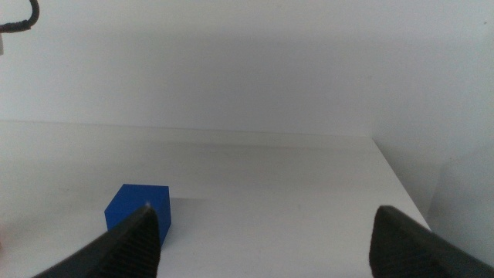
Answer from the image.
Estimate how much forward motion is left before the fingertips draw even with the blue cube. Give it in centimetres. 22.7 cm.
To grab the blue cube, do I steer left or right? Left.
